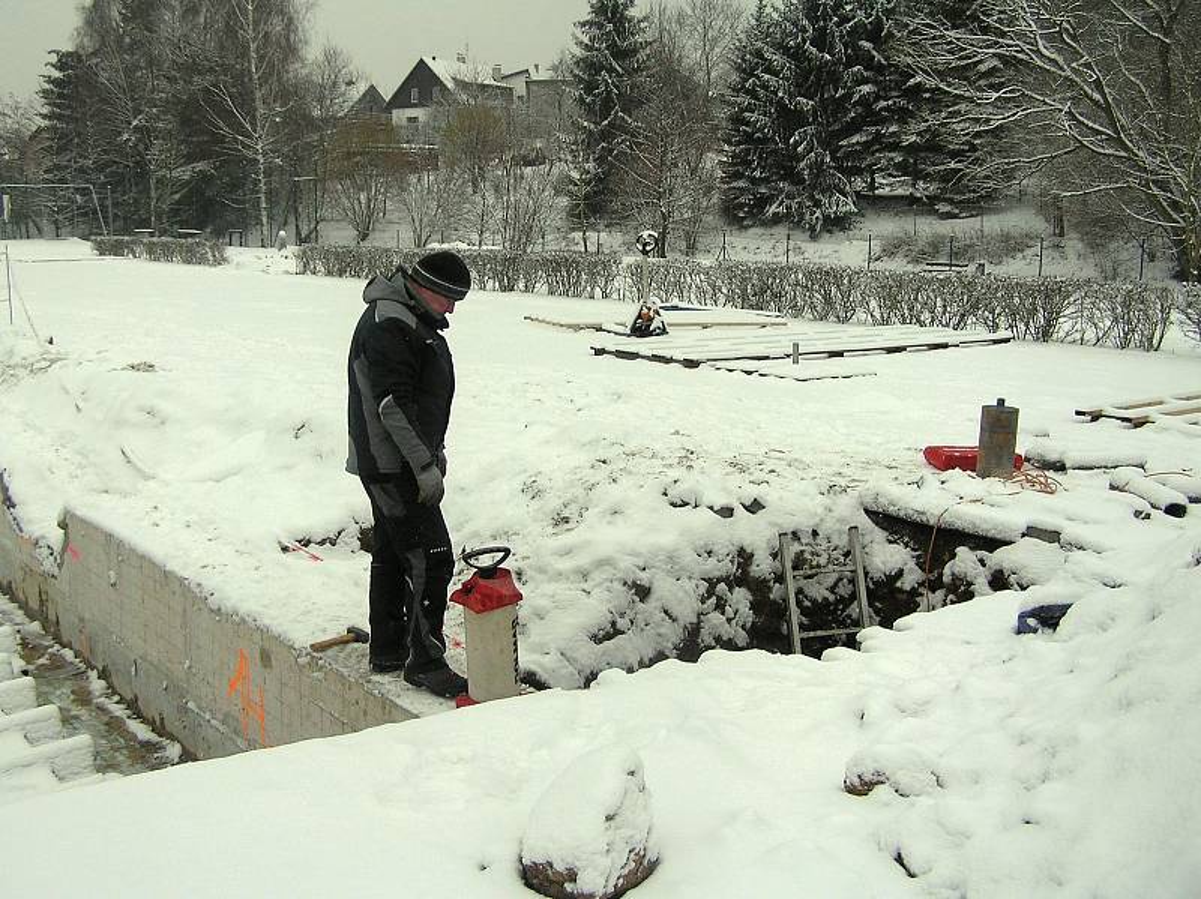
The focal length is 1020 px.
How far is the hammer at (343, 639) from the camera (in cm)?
500.8
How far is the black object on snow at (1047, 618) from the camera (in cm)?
394.6
